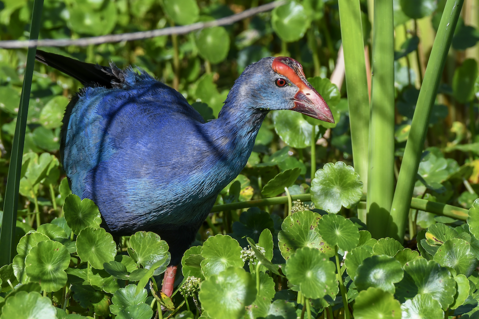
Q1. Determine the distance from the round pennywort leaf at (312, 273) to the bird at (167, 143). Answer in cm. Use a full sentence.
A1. The straight-line distance between the round pennywort leaf at (312, 273) and the bird at (167, 143) is 17.6 cm.

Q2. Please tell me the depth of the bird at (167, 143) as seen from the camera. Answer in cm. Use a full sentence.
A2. In this image, the depth of the bird at (167, 143) is roughly 60.5 cm.

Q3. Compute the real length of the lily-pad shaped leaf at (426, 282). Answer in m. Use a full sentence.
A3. The true length of the lily-pad shaped leaf at (426, 282), not its pixel size, is 0.040 m.

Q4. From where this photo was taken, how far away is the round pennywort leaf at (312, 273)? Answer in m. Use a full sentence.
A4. The depth of the round pennywort leaf at (312, 273) is 0.516 m.

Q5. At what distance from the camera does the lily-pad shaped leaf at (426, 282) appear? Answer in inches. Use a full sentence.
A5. The lily-pad shaped leaf at (426, 282) is at a depth of 21.3 in.

